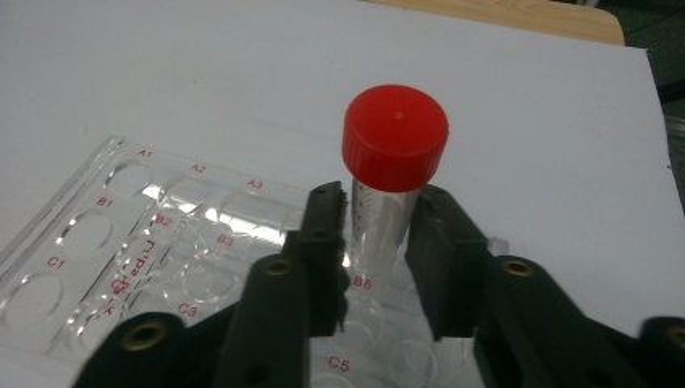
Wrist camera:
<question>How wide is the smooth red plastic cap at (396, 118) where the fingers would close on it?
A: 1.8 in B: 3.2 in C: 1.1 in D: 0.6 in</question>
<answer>D</answer>
